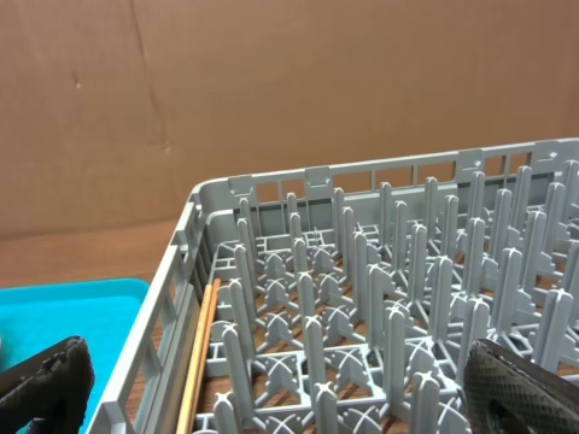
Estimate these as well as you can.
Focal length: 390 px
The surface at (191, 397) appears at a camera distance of 278 mm.
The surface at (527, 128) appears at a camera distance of 581 mm.
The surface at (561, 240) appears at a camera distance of 427 mm.
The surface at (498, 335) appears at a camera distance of 332 mm.
